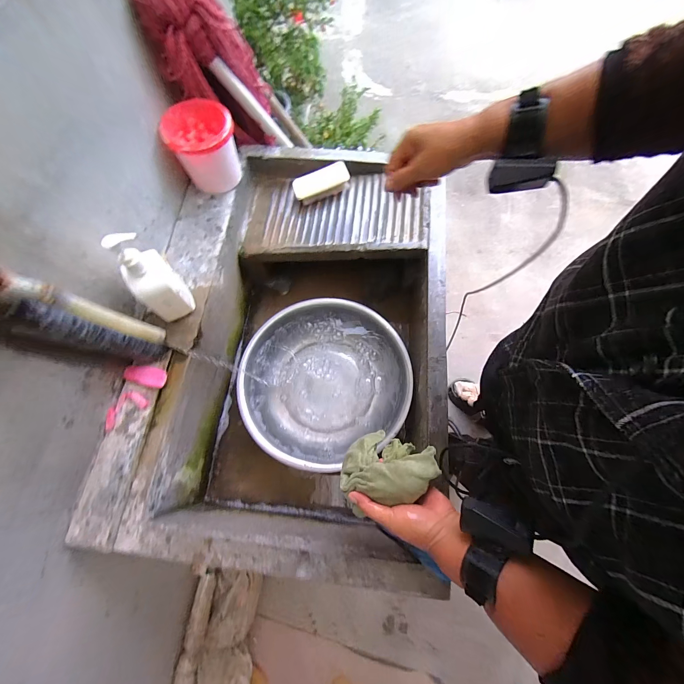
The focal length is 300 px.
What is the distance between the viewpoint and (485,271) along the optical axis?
1.405 metres

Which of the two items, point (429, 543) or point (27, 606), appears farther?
point (27, 606)

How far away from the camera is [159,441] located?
1.715 feet

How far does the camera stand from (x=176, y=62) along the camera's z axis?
565 millimetres

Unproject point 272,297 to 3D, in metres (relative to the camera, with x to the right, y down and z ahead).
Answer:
(-0.202, -0.129, 0.863)

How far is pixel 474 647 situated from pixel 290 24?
2.193m

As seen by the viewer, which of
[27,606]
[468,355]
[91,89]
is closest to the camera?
[91,89]

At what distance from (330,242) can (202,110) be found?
37.2 centimetres

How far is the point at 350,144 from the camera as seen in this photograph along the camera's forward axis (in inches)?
47.37

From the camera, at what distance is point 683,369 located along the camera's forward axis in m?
0.171

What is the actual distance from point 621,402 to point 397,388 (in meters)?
0.499

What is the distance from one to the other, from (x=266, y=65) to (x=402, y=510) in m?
1.558

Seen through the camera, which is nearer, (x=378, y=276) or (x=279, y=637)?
(x=378, y=276)

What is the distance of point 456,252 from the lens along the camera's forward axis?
1469 mm

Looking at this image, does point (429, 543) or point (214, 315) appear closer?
point (429, 543)

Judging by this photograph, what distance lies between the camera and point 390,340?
701 mm

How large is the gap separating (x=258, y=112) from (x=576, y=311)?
770 millimetres

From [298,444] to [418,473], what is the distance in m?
0.337

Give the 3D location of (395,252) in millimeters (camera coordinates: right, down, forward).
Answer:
(121, -203, 670)

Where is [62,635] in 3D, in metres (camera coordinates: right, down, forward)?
(-0.582, 0.612, 0.623)

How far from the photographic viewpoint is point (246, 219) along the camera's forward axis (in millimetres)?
750

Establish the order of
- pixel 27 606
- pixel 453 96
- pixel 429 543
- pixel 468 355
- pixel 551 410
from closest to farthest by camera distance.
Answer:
pixel 551 410 → pixel 429 543 → pixel 27 606 → pixel 468 355 → pixel 453 96

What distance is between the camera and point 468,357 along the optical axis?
1.263 m
